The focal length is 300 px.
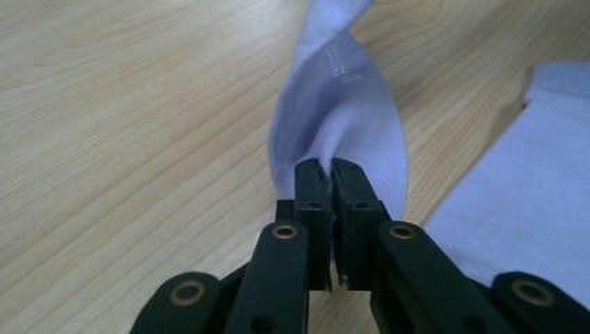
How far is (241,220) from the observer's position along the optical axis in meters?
0.126

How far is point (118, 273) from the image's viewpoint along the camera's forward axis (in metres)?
0.118

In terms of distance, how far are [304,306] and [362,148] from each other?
72 millimetres

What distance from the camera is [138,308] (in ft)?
0.369

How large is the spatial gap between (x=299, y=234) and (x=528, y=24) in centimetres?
19.4

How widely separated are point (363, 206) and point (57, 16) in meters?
0.233

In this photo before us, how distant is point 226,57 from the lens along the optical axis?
0.557ft

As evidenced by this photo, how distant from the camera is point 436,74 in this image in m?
0.158

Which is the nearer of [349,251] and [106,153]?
[349,251]

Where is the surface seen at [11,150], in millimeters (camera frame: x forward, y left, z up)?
(147, 139, 8)

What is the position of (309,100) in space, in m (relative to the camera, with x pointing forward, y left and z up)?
(0.131, -0.006, 0.029)

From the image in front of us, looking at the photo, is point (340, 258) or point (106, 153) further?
point (106, 153)

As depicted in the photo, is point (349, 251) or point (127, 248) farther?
point (127, 248)

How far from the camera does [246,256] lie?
0.392 feet

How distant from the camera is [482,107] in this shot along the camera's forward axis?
0.147 metres

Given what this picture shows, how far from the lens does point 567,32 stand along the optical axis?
168mm

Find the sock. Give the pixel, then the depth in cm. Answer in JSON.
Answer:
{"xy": [341, 105], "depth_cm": 12.3}

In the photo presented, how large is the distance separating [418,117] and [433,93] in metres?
0.018
